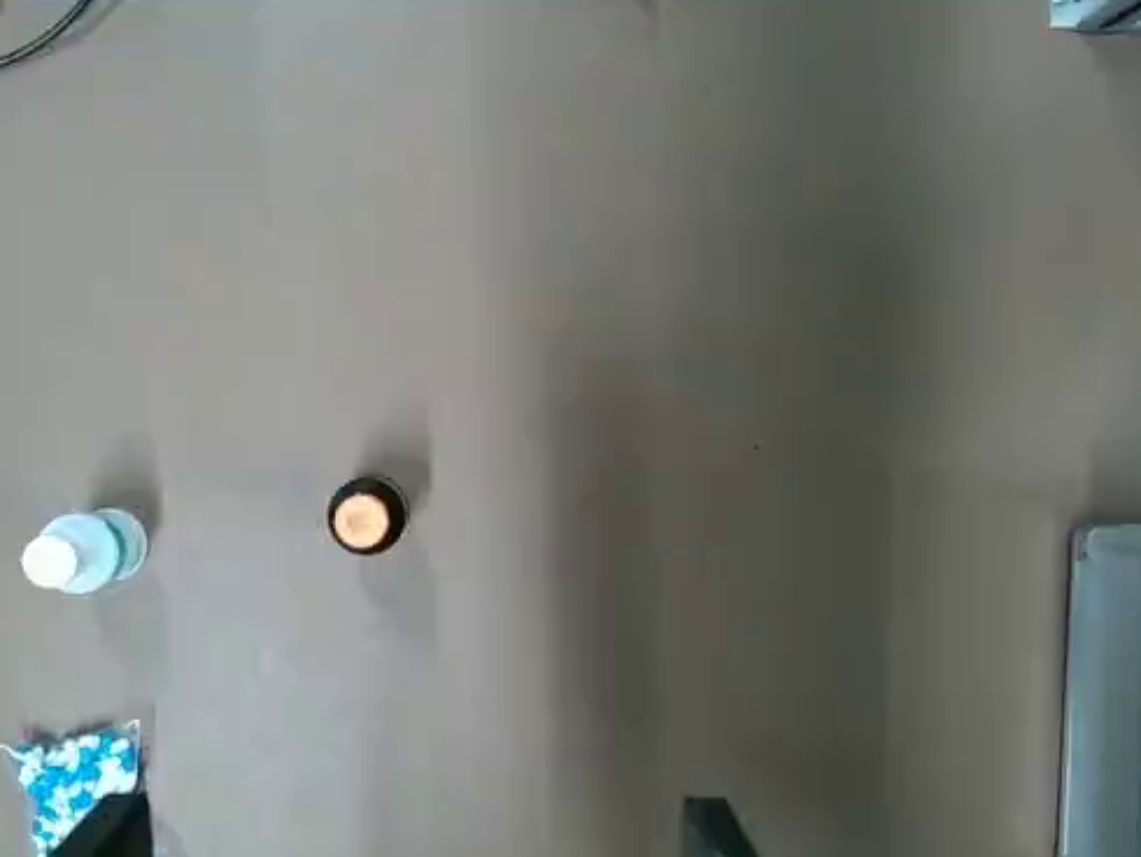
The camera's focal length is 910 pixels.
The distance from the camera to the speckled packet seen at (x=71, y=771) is 0.581 meters.
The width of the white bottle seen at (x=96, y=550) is 0.045 meters.
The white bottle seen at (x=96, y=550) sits 0.513 meters from the camera.
